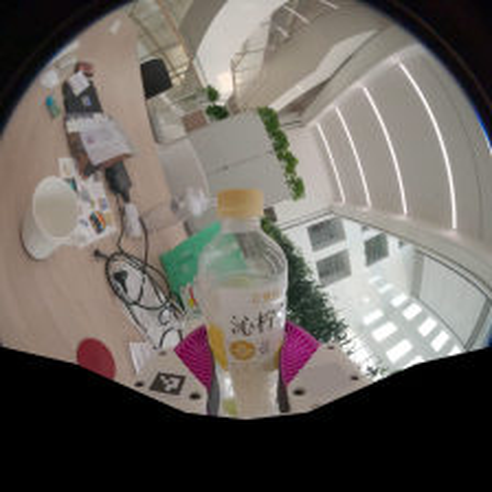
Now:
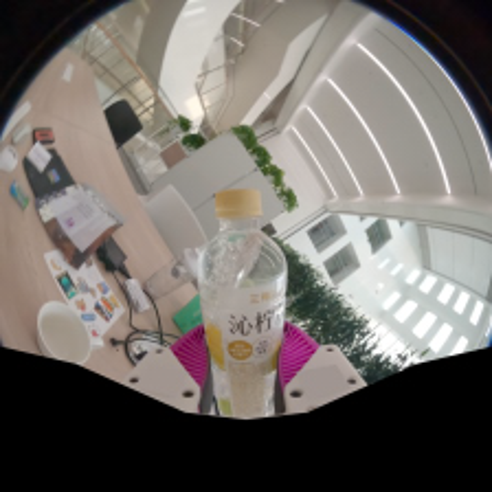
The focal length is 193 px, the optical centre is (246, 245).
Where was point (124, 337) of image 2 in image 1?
[108, 253]
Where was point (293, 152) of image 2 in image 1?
[312, 148]
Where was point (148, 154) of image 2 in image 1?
[169, 117]
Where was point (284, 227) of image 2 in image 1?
[286, 217]
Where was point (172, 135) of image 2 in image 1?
[197, 102]
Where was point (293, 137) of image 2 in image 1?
[315, 133]
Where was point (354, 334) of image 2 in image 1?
[331, 336]
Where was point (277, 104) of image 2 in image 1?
[308, 98]
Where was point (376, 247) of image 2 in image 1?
[371, 261]
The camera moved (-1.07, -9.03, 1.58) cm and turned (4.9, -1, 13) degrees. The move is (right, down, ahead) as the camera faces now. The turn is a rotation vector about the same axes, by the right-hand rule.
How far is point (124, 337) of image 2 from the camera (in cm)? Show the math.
Same point in image 1: (108, 253)
Lens distortion: too large to triangulate
Estimated depth ≈ 32.2 cm
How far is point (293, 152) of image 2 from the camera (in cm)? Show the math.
Same point in image 1: (312, 148)
Lens distortion: too large to triangulate
Estimated depth ≈ 680.1 cm
